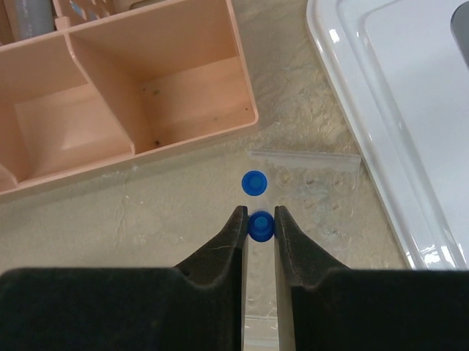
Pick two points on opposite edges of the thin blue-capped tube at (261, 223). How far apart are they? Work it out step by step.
True size ≈ 1.3 cm
Opposite edges: (261, 210), (261, 241)
Size in the image = 241 - 210 = 31 px
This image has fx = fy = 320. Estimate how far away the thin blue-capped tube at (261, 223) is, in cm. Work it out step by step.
Depth = focal length × true size / size in the image = 320 × 1.3 / 31 = 13.4 cm
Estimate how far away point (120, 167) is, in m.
0.22
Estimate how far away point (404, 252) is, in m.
0.24
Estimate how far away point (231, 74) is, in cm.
24.2
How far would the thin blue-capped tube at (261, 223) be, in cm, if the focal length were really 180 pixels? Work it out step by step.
Depth = focal length × true size / size in the image = 180 × 1.3 / 31 = 7.5 cm
